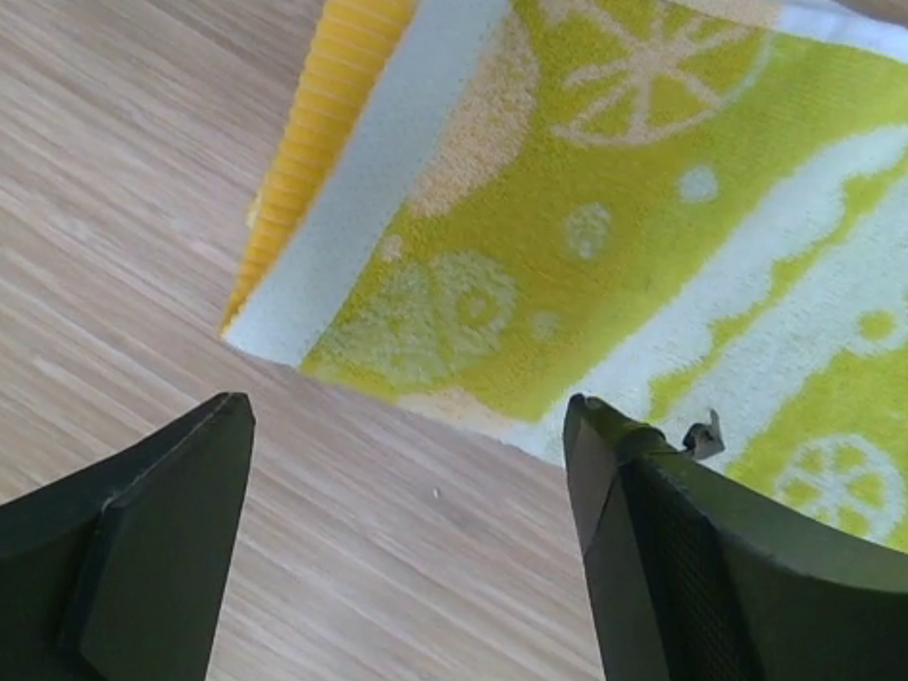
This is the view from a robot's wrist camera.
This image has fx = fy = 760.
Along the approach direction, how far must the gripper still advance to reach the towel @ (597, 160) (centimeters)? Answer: Roughly 6.1 cm
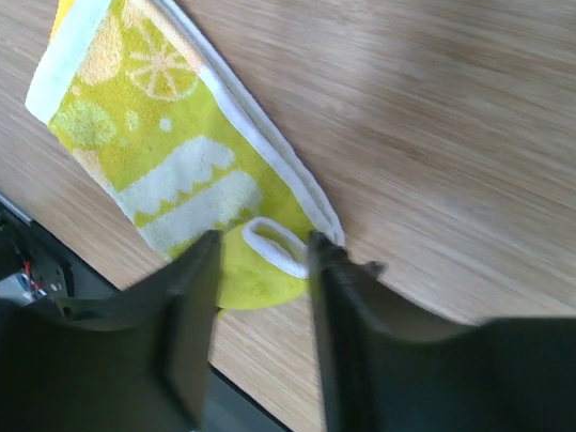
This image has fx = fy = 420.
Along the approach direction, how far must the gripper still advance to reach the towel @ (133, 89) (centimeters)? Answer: Roughly 10.0 cm
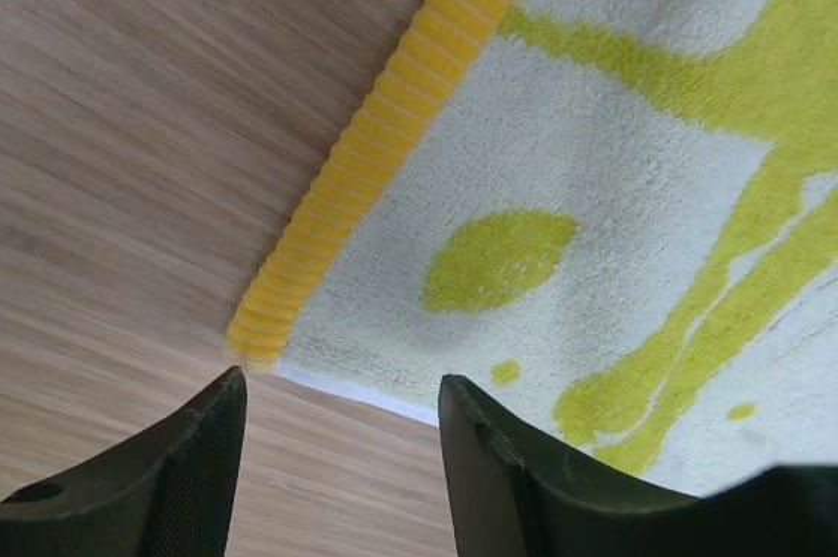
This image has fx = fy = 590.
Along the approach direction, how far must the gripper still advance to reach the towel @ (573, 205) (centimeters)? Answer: Roughly 2.6 cm
